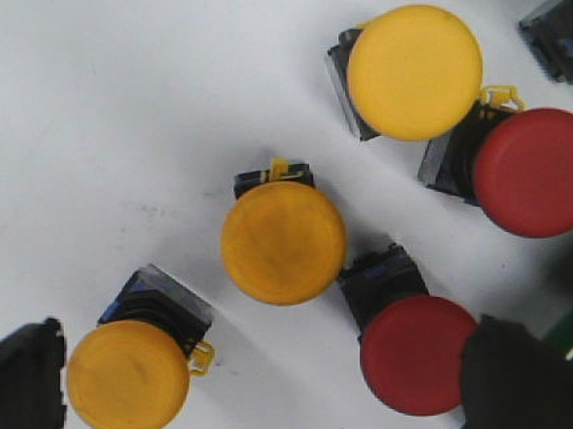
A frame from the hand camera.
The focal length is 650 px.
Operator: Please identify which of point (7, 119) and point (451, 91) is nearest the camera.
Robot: Going with point (451, 91).
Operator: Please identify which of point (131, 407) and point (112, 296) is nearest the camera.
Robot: Going with point (131, 407).
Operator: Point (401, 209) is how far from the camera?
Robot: It's about 271 mm away.
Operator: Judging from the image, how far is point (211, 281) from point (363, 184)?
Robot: ~75 mm
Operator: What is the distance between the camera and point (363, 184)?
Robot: Depth: 269 mm.
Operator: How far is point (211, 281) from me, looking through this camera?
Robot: Roughly 272 mm from the viewpoint.
